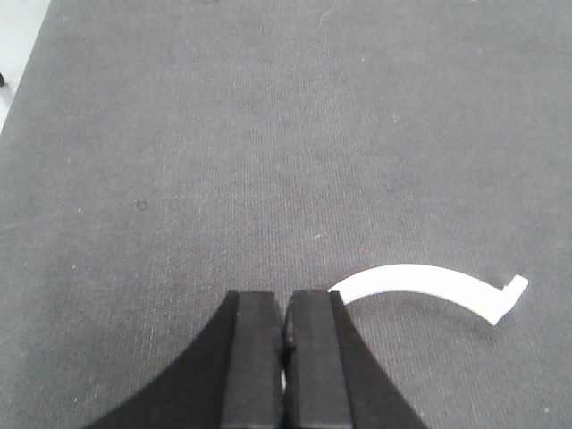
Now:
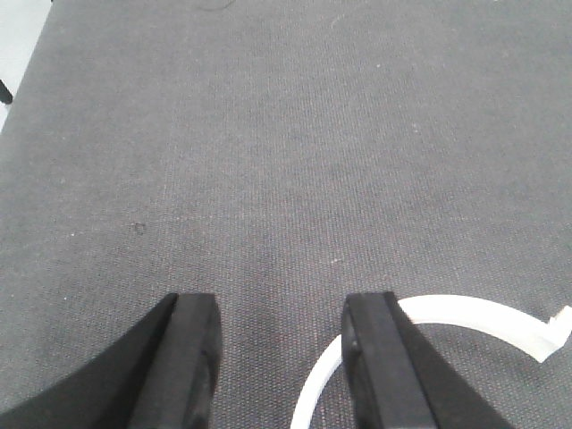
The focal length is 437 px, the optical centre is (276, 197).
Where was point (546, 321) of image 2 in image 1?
[500, 288]
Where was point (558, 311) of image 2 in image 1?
[510, 280]
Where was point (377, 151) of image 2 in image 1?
[359, 139]
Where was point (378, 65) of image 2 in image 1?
[363, 59]
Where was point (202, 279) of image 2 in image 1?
[198, 251]
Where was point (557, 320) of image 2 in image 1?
[508, 288]
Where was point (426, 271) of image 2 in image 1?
[398, 246]
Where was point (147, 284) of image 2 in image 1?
[148, 255]
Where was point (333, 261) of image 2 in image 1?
[317, 236]
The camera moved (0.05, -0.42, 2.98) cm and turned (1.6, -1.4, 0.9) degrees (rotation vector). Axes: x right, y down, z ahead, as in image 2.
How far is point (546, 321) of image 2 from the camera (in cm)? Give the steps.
Match in image 1: (500, 288)
Lens distortion: small
Corrected for the turn = (500, 288) rotated by (-1.6, 1.4, -0.9) degrees = (517, 298)
Shift in x = 517 - 546 = -29 px
Pixels from centre = 517 - 276 = 241 px
Depth = (focal length * move right - pixels from centre * move ahead) / shift = (437 * 0.05 - 241 * 2.98) / (-29) = (21.85 - 718.18) / (-29) = -696.33 / (-29) = 24.0 cm
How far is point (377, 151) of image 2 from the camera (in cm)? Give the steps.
Match in image 1: (359, 139)
Lens distortion: small
Corrected for the turn = (359, 139) rotated by (-1.6, 1.4, -0.9) degrees = (369, 150)
Shift in x = 369 - 377 = -8 px, too small to triangulate
Estimated depth: about 31.2 cm
